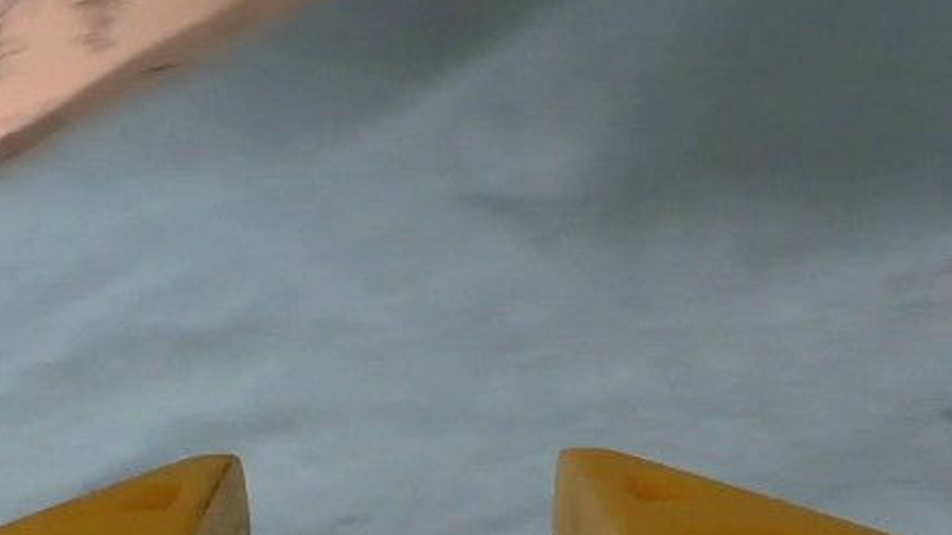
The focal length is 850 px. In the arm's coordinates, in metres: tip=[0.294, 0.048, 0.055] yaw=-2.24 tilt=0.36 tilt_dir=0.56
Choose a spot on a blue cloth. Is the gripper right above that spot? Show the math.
Blue cloth: at (672, 162)
Spot straight below the gripper: (491, 312)
Error right in the picture ≈ 0.025 m
Error up in the picture ≈ 0.027 m
Picture right, in the arm's axes = (cos(yaw), sin(yaw)) = (cos(-2.24), sin(-2.24)) = (-0.620, -0.784)
Picture up, in the arm's axes = (-sin(yaw), cos(yaw)) = (0.784, -0.620)
Move = error right × picture right + error up × picture up = 0.025 × (-0.620, -0.784) + 0.027 × (0.784, -0.620) = (0.006, -0.036) m
Goal = tip + move = (0.294, 0.048) + (0.006, -0.036) = (0.300, 0.012) m
Distance to move = √(0.006² + (-0.036)²) = 0.036 m
Lined up (within 0.02 m)? 0.036 ≥ 0.02, so no
